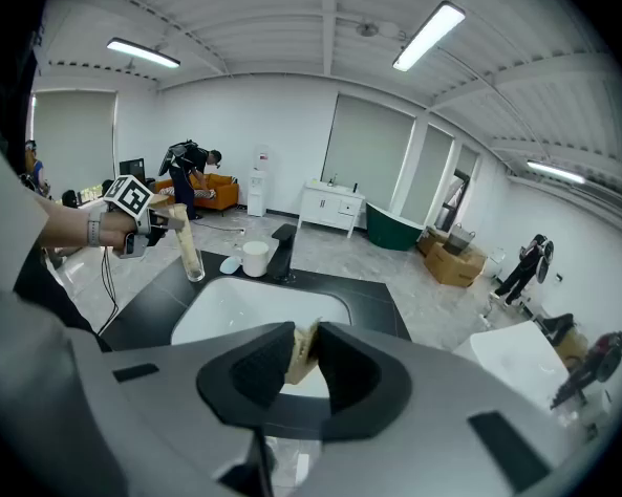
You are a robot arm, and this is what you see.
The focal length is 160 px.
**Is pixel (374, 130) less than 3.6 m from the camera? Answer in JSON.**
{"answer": true}

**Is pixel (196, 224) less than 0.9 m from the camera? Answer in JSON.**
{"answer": false}

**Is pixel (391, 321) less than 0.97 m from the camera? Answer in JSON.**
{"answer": true}

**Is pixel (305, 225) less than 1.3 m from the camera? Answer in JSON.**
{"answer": false}

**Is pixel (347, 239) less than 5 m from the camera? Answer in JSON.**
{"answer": true}

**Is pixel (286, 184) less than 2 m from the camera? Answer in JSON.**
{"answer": false}

